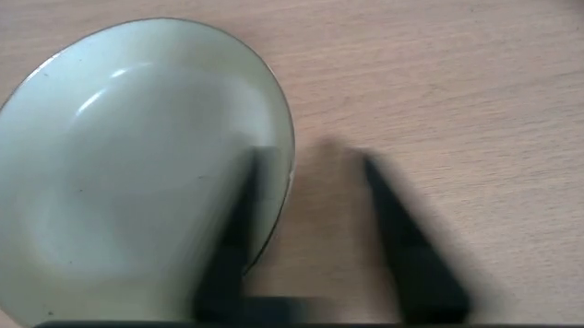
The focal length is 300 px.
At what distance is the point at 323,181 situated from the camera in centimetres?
16.8

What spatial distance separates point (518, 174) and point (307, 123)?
117mm

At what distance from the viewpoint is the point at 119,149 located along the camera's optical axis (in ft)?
0.542

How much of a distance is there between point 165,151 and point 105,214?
4.5 cm

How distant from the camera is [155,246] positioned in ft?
0.503

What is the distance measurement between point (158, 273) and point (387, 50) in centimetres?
18.5

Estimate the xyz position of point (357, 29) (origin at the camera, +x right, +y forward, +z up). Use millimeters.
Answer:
(43, 195, 88)

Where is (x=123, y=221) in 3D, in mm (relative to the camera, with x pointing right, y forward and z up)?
(-88, 157, -30)

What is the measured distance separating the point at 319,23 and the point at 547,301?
0.629 ft

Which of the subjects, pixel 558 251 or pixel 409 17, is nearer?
pixel 558 251

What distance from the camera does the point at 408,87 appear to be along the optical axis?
0.601 ft

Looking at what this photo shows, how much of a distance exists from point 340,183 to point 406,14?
0.124 m

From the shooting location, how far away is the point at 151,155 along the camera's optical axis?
0.163 meters

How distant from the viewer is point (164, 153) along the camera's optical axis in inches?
6.42

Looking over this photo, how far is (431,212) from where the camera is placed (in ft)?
0.513

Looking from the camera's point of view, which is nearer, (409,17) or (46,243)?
(46,243)

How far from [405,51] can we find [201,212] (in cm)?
15.6

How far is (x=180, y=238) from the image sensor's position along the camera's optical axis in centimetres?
15.3

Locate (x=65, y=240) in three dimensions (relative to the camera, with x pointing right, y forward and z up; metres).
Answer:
(-0.113, 0.149, -0.039)

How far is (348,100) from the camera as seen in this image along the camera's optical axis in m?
0.184
